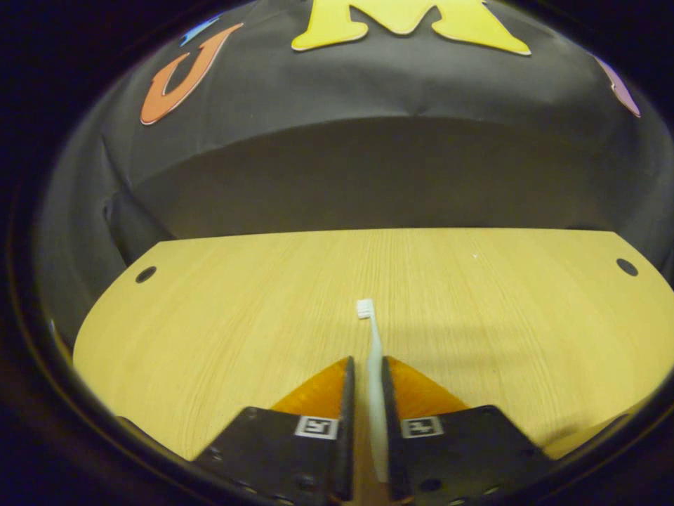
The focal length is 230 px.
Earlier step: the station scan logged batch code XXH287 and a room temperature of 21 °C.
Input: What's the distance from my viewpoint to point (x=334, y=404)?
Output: Approximately 85 millimetres.
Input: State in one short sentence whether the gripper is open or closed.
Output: The gripper is nearly closed, with only a narrow gap between its fingers.
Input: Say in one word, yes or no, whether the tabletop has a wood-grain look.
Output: Yes
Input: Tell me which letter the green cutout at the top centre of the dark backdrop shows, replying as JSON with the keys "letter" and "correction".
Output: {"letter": "M", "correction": "The cutout at the top centre is yellow, not green."}
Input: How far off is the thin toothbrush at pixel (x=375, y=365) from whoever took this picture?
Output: Looks like 145 millimetres.
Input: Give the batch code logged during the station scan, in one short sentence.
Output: The logged batch code was XXH287.
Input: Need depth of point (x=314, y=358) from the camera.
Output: 162 millimetres from the camera.
